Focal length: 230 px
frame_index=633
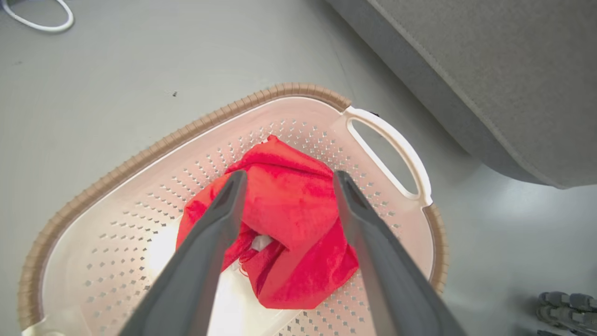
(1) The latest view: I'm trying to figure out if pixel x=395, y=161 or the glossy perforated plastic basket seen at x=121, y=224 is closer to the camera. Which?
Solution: glossy perforated plastic basket seen at x=121, y=224
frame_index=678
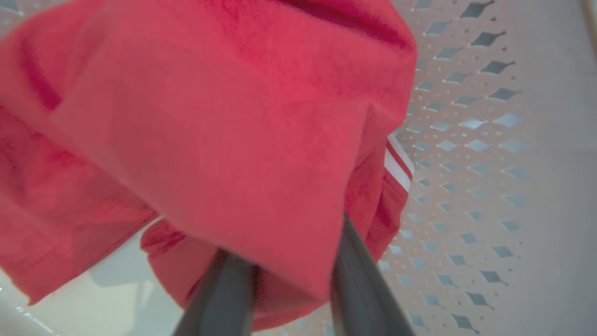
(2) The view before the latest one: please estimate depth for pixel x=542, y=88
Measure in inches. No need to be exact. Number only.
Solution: 9
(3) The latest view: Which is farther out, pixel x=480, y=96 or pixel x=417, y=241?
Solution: pixel x=417, y=241
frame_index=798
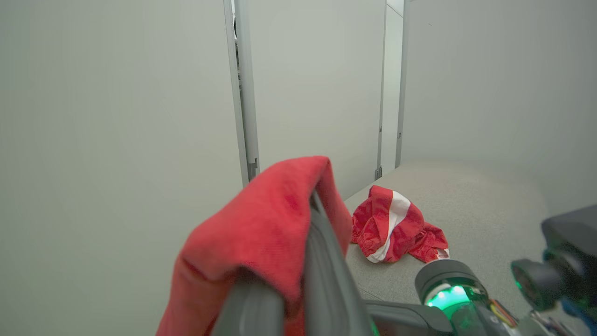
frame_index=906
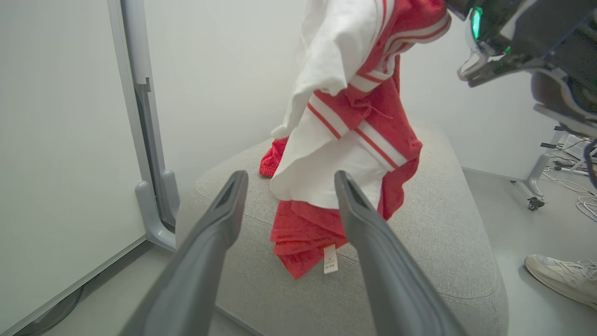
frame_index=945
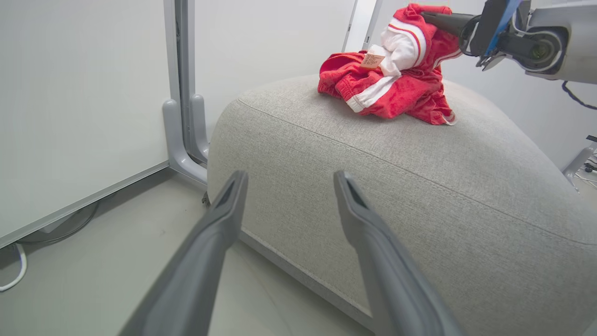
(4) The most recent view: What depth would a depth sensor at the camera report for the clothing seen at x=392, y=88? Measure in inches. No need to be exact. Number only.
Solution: 12
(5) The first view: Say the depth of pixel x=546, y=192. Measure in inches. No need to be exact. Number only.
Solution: 16
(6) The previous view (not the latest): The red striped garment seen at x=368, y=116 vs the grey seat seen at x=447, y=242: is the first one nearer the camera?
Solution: Yep.
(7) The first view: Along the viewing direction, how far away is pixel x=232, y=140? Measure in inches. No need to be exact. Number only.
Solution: 10
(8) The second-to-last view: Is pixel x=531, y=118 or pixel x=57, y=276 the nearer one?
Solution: pixel x=57, y=276
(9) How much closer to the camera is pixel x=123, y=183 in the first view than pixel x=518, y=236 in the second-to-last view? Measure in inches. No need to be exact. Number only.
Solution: 27
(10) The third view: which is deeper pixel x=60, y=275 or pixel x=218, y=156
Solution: pixel x=218, y=156
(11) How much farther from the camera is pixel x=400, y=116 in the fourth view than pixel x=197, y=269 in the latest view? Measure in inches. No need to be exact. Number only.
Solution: 5
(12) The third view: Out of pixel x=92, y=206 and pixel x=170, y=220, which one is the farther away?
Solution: pixel x=170, y=220
